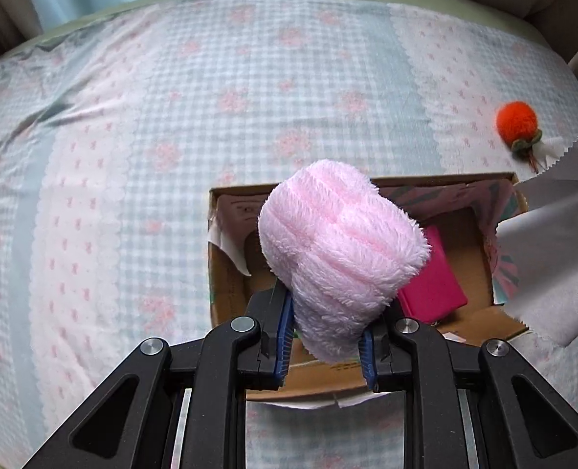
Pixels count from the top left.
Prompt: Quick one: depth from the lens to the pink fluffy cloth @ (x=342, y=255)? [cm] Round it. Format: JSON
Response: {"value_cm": 8}

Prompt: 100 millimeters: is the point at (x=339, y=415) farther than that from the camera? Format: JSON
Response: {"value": true}

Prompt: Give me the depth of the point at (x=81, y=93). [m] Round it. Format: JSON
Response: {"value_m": 0.40}

